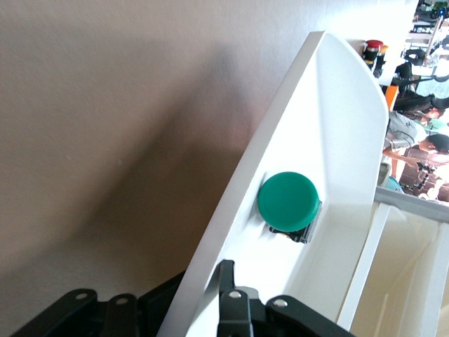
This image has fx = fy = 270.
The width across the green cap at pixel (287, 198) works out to 0.040 meters.
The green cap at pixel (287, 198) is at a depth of 0.184 meters.
